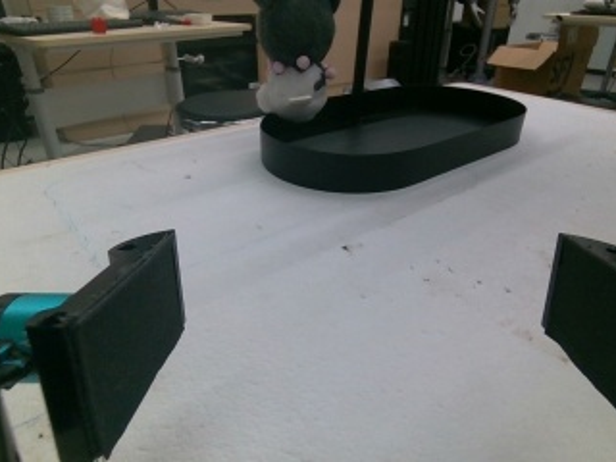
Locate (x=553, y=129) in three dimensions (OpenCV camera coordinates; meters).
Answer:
(0.273, -0.112, 0.452)

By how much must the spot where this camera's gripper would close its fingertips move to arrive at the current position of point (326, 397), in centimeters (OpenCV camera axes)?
(-0.7, 5.5, 4.1)

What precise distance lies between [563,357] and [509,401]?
38mm

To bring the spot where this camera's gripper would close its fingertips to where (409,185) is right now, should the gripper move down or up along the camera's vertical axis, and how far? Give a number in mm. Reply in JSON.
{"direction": "up", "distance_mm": 41}

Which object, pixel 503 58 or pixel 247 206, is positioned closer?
pixel 247 206

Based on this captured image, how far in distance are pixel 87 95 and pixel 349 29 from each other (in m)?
2.042

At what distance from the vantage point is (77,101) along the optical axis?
1643mm

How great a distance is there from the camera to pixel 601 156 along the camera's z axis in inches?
14.97

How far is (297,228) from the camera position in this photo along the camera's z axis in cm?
26.1

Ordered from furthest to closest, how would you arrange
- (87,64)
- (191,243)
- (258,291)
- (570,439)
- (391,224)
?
(87,64) → (391,224) → (191,243) → (258,291) → (570,439)

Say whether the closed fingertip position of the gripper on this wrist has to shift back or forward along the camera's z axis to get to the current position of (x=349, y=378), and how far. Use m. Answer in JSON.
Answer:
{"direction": "forward", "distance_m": 0.049}

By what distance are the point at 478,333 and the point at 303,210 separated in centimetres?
14.0

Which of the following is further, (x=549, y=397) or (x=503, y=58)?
(x=503, y=58)

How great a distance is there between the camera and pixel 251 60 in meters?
2.854

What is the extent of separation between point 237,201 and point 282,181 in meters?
0.044

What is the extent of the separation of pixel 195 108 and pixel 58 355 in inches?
49.83

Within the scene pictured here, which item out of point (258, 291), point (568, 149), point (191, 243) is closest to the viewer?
point (258, 291)

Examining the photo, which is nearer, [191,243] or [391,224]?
[191,243]

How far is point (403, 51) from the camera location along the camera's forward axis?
10.241 ft

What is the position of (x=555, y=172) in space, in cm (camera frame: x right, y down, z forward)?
(21.0, -5.0, 34.5)

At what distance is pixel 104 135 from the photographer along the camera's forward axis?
2382mm

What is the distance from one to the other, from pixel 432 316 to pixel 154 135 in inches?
90.56

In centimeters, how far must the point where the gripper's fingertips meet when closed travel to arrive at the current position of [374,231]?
14.9

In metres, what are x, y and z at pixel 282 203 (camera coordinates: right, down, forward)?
(-0.018, -0.019, 0.291)

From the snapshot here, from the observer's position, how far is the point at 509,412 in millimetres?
147

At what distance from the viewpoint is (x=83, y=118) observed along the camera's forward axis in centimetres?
169.8

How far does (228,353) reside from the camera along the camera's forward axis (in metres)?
0.172
